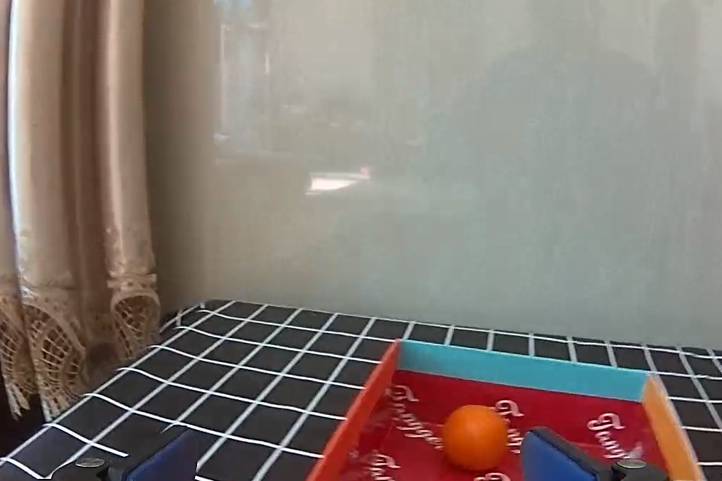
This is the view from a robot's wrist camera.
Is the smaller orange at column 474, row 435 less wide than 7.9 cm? Yes
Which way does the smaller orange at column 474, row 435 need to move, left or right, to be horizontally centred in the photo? Left
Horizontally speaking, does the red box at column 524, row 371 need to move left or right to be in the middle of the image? Left
